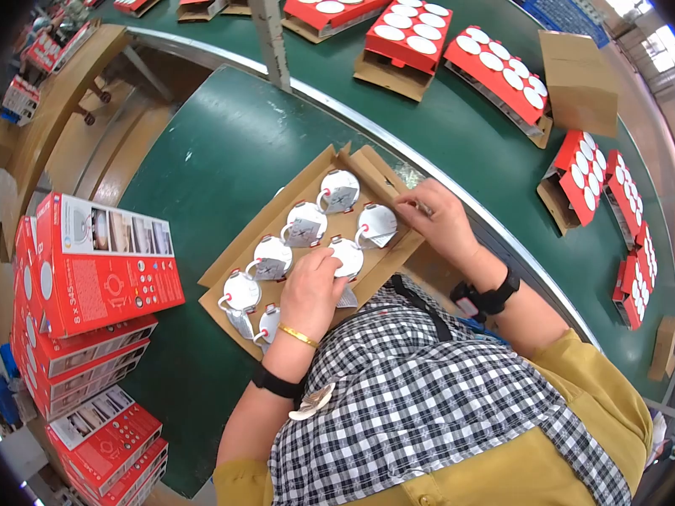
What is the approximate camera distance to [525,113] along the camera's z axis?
18.84 inches

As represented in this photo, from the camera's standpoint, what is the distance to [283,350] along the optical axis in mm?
294

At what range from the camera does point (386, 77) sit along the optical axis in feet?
1.76

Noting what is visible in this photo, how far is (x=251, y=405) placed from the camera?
0.26 meters

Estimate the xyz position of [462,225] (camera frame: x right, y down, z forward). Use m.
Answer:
(0.156, -0.035, 0.296)

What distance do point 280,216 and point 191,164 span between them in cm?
28.0

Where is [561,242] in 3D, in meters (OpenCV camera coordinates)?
(0.665, -0.031, 0.554)

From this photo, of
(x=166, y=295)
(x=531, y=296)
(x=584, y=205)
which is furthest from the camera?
(x=584, y=205)

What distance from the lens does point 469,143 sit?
55.8 cm

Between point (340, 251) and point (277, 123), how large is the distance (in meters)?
0.32

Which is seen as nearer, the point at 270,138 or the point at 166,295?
the point at 166,295

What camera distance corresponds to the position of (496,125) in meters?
0.56

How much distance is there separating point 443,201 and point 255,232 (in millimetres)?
277

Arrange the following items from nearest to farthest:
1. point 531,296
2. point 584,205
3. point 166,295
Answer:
1. point 531,296
2. point 166,295
3. point 584,205

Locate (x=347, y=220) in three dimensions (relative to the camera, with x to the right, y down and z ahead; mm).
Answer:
(17, -52, 419)

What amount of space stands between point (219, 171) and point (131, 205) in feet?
0.84

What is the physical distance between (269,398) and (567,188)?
2.647 ft

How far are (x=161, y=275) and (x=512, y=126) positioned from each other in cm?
95.5

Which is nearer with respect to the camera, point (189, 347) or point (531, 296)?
point (531, 296)

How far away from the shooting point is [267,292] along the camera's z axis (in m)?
0.41

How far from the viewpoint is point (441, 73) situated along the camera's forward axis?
1.825ft

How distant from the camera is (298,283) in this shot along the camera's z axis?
0.33 metres

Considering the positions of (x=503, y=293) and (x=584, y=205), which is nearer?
(x=503, y=293)
